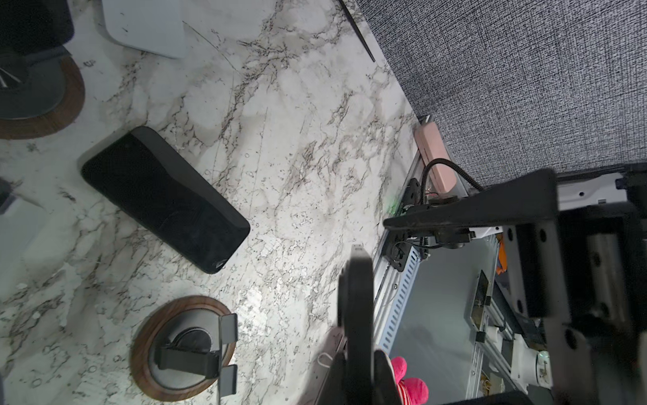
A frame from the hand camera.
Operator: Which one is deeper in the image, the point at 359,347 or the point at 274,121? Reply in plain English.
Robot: That would be the point at 274,121.
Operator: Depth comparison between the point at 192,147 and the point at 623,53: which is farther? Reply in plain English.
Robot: The more distant is the point at 623,53.
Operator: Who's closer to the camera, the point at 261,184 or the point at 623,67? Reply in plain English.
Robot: It's the point at 261,184.
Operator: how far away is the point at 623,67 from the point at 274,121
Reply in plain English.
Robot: Straight line: 64.0 cm.
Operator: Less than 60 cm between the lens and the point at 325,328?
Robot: yes
